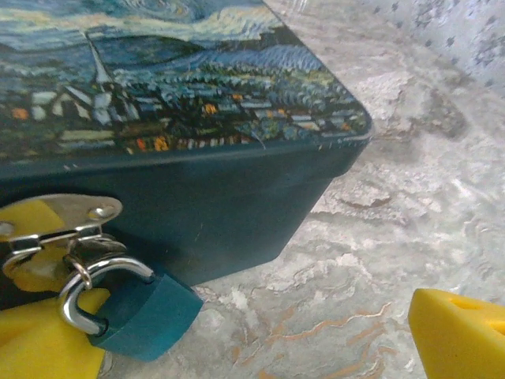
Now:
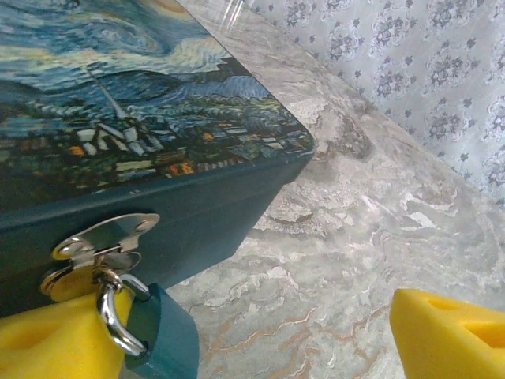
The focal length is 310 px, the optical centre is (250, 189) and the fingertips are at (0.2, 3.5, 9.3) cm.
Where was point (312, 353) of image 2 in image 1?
[385, 352]
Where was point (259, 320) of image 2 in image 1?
[326, 309]
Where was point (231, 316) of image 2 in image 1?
[295, 302]
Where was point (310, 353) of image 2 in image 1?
[384, 352]
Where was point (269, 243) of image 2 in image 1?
[339, 228]
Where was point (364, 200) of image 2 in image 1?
[455, 185]
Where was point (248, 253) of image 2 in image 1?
[316, 237]
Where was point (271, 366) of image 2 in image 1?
[337, 361]
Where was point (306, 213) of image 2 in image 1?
[383, 197]
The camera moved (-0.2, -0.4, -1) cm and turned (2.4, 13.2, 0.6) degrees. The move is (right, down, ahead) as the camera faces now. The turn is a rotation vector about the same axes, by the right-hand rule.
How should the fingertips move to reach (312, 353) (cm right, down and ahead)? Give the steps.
Match in image 1: (385, 352)
Lens distortion: small
Without the rotation = (385, 352) rotated by (-2.4, -13.2, -0.6) degrees = (310, 356)
Disparity in y = 356 - 353 = 3 px, too small to triangulate
Estimated depth ≈ 14.5 cm
Right of the camera = (x - centre x) × depth / focal length = (312 - 250) × 14.5 / 310 = 2.9 cm
Down from the camera = (y - centre y) × depth / focal length = (353 - 189) × 14.5 / 310 = 7.7 cm
From the fingertips = (right, down, depth) - fingertips = (2.9, 7.7, 14.5) - (0.2, 3.5, 9.3) = (2.7, 4.2, 5.2) cm
Between the fingers? no
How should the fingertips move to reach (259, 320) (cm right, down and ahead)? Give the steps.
Match in image 1: (326, 309)
Lens distortion: small
Without the rotation = (326, 309) rotated by (-2.4, -13.2, -0.6) degrees = (255, 320)
Disparity in x = 255 - 259 = -4 px, too small to triangulate
Estimated depth ≈ 14.4 cm
Right of the camera = (x - centre x) × depth / focal length = (259 - 250) × 14.4 / 310 = 0.4 cm
Down from the camera = (y - centre y) × depth / focal length = (320 - 189) × 14.4 / 310 = 6.1 cm
From the fingertips = (right, down, depth) - fingertips = (0.4, 6.1, 14.4) - (0.2, 3.5, 9.3) = (0.2, 2.6, 5.1) cm
Between the fingers? no
